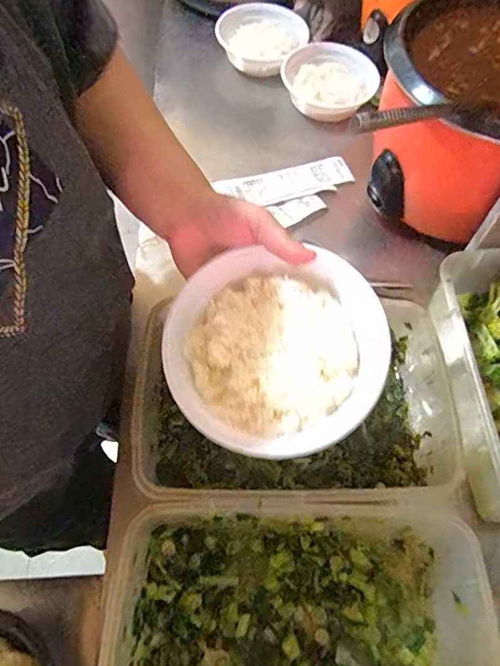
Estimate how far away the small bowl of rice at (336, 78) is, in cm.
83.2
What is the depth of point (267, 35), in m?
0.844
